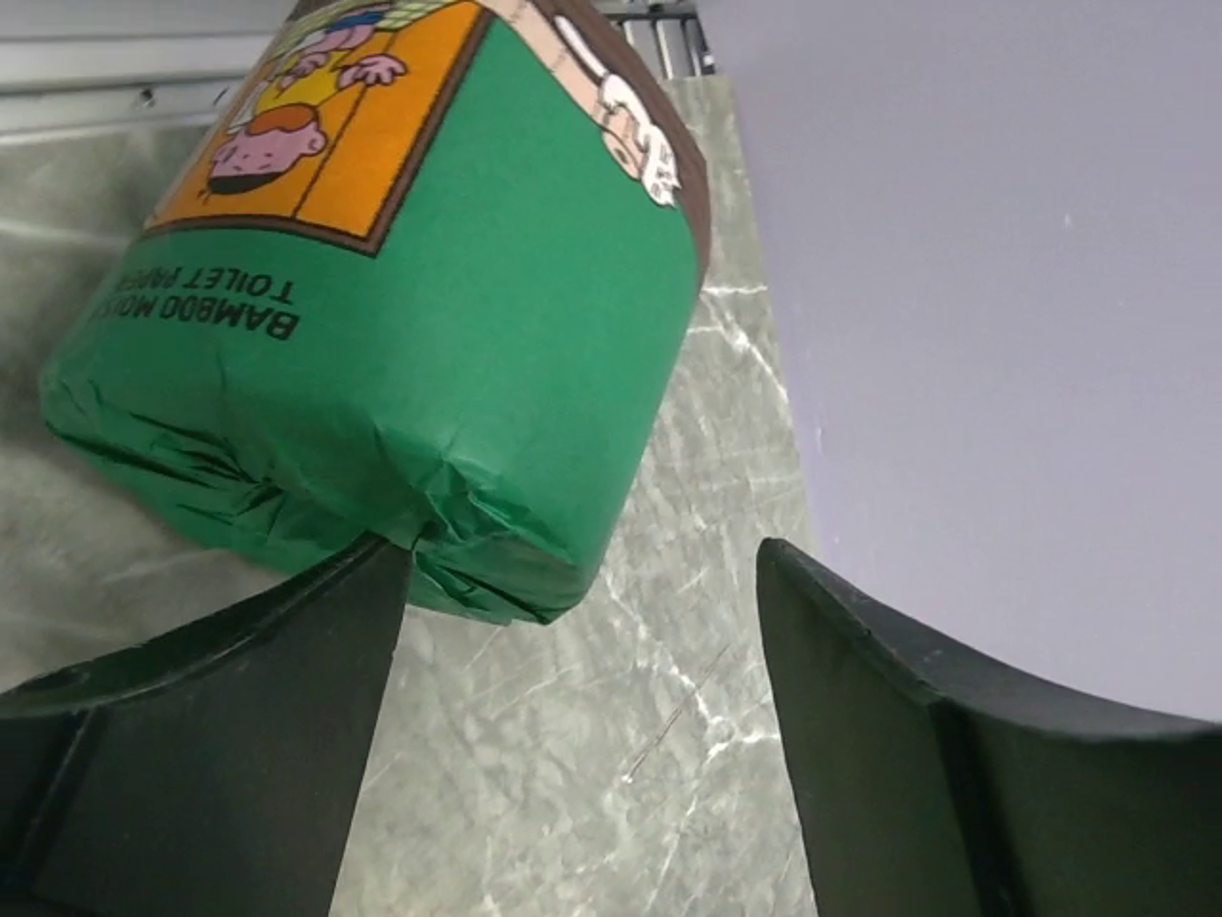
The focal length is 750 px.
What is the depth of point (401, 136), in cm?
12.3
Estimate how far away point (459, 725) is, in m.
0.253
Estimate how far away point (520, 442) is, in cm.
12.7
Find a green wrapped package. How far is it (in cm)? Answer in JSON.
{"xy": [401, 344], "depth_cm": 11.5}
